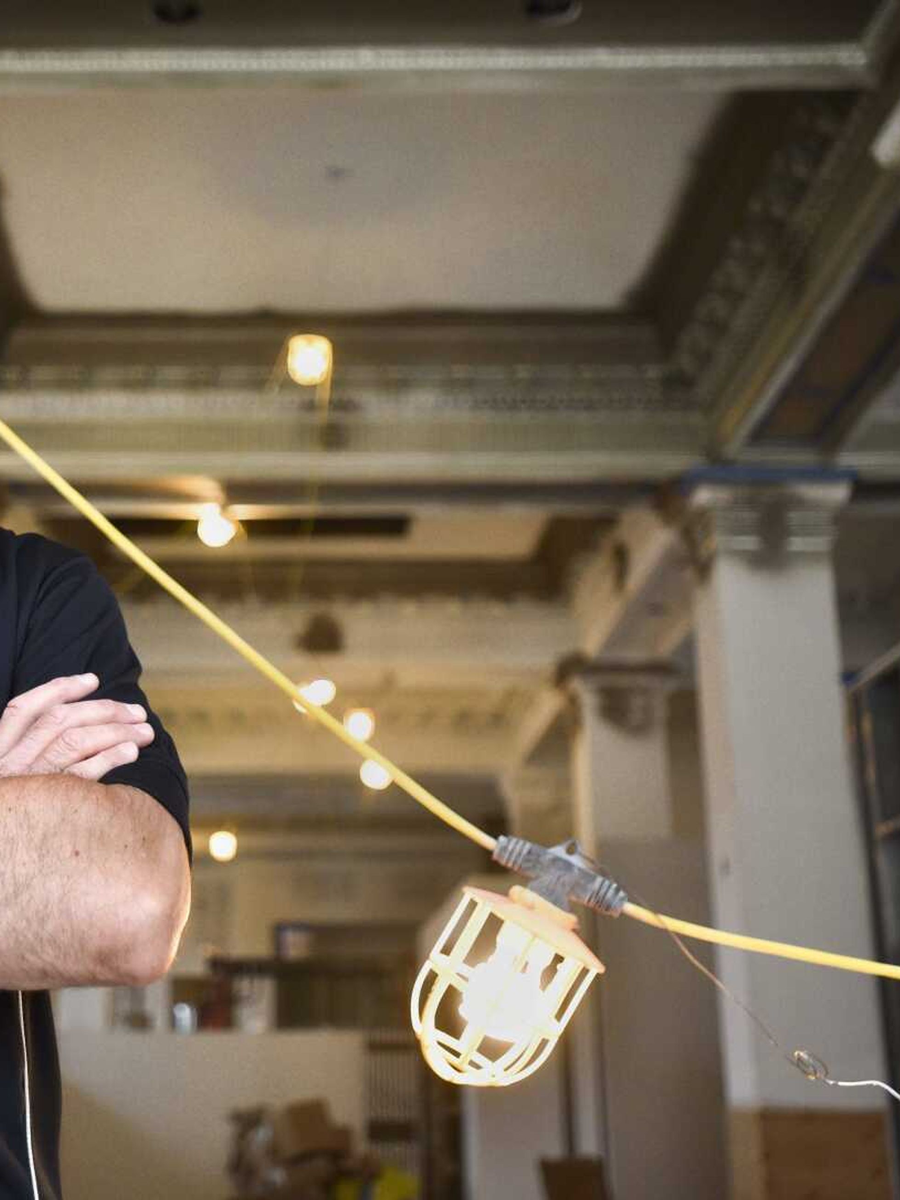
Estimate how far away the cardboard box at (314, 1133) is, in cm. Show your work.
Edge pixels: (275, 1132), (351, 1132)
Real size: about 34.8 cm
Size in the image = 351 - 275 = 76 px
Focal length: about 1580 px
Depth = focal length * real size / size in the image = 1580 * 34.8 / 76 = 723.5 cm
